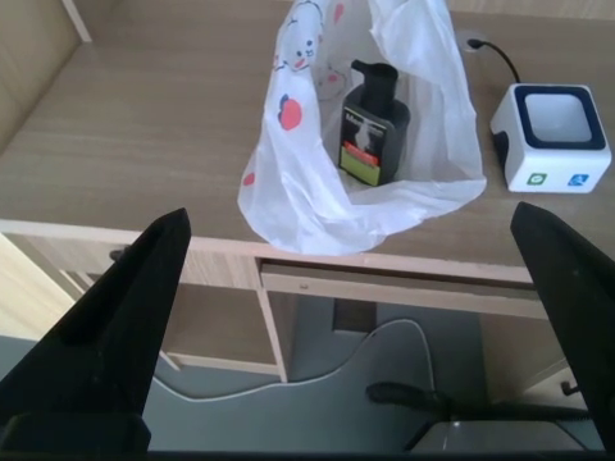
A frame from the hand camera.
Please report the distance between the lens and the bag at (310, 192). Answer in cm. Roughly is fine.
37 centimetres.
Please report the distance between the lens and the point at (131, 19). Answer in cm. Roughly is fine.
69 centimetres.
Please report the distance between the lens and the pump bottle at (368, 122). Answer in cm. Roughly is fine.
42 centimetres.
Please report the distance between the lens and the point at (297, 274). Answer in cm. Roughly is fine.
54 centimetres.
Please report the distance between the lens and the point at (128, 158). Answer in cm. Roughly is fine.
52 centimetres.
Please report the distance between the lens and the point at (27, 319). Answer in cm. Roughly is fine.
92 centimetres.
